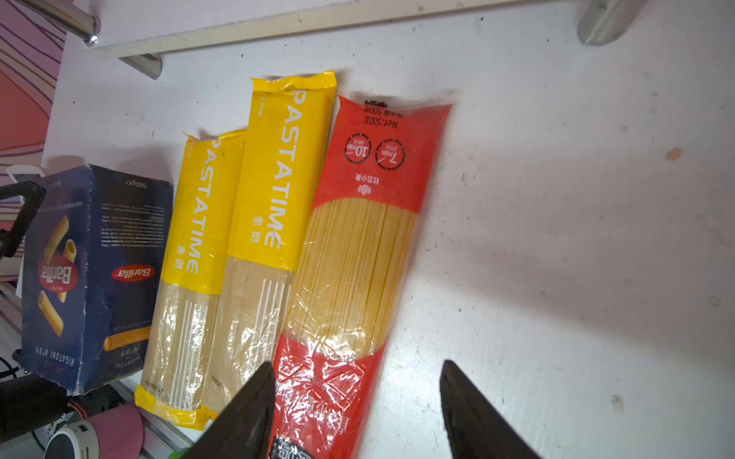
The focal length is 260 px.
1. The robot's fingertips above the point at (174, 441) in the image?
Yes
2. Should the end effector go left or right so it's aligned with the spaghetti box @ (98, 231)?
Left
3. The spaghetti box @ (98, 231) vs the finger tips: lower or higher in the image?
Higher
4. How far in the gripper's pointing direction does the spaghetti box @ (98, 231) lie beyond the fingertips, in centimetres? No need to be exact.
16 centimetres
